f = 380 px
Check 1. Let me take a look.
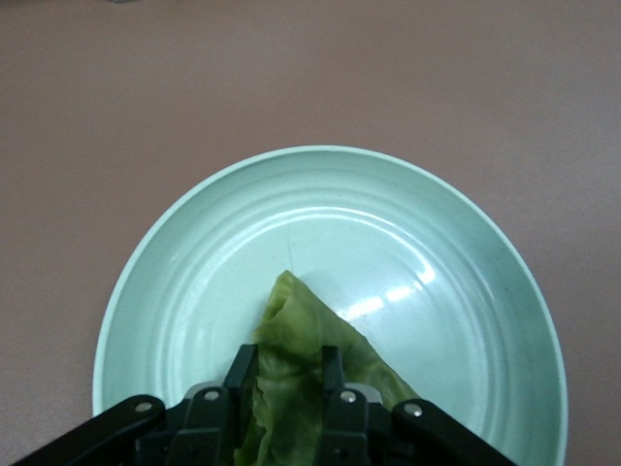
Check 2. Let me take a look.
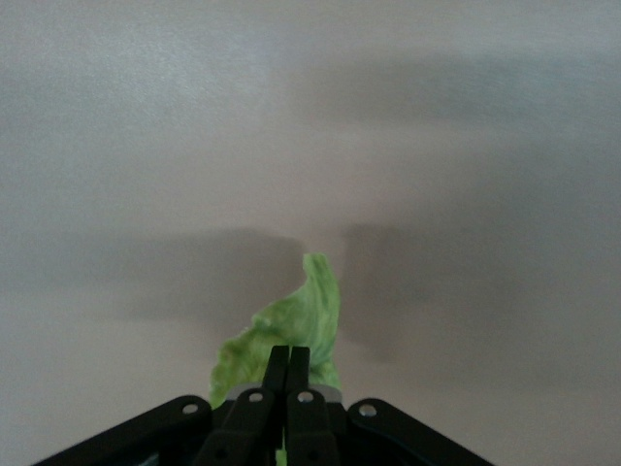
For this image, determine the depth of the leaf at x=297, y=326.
17.1 centimeters

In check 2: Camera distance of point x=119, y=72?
21.2 centimeters

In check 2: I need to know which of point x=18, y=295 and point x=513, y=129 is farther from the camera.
point x=18, y=295

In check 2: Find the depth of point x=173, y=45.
20.7 centimeters

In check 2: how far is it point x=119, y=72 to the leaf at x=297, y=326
17.4 centimeters

